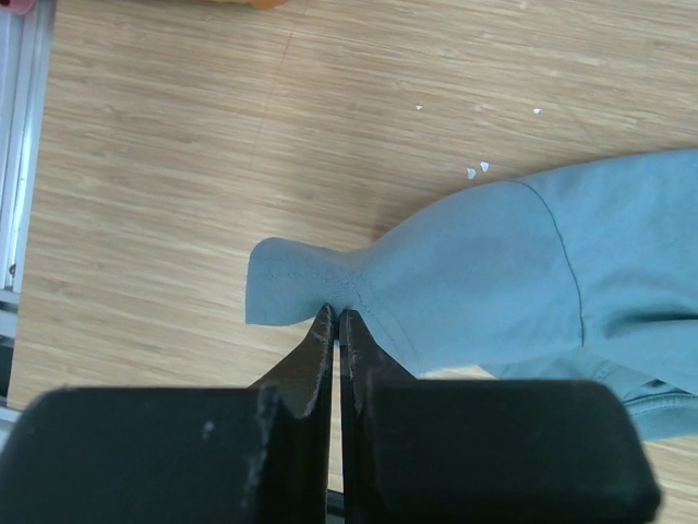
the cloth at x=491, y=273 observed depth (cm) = 27.0
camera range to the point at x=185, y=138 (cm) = 31.7
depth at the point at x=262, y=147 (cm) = 31.3
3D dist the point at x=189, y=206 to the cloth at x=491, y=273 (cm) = 22.2
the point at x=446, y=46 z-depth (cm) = 29.6
